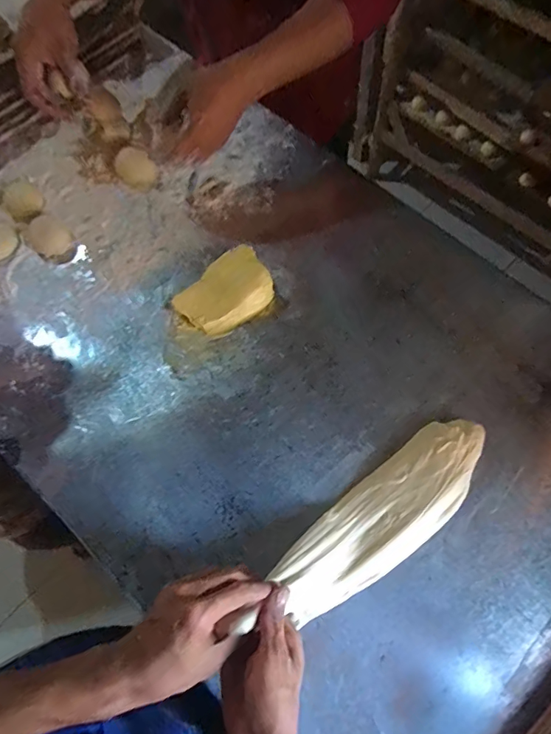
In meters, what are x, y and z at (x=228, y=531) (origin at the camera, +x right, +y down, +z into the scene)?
(-0.053, 0.187, 0.495)

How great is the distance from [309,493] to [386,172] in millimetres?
1846

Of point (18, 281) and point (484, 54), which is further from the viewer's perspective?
point (484, 54)

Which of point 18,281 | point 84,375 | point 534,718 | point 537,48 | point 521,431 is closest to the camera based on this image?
point 534,718

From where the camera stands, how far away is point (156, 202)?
72.8 centimetres

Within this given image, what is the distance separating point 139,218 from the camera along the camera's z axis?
713 mm

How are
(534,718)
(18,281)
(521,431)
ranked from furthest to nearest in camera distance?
1. (18,281)
2. (521,431)
3. (534,718)

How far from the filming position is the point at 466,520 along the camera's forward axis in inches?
19.26

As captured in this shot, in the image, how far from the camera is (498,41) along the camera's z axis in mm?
1612

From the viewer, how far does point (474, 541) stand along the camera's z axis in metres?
0.478

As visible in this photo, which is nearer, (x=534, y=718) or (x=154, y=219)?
(x=534, y=718)

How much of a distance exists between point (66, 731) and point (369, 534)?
13.01 inches

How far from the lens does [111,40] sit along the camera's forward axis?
2.857 feet

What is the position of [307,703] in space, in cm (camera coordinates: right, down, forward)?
(3.3, 33.7, 41.4)

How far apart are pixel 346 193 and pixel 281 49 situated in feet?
0.647

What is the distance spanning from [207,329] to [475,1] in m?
1.582

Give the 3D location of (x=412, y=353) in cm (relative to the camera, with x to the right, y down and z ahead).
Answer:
(17.9, -1.4, 58.9)

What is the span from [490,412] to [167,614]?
436 mm

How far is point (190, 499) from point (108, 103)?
2.053 ft

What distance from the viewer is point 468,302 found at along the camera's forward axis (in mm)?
629

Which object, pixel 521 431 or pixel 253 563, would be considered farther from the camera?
pixel 521 431

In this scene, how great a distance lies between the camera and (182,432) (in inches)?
21.55

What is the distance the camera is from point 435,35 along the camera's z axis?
1.635m
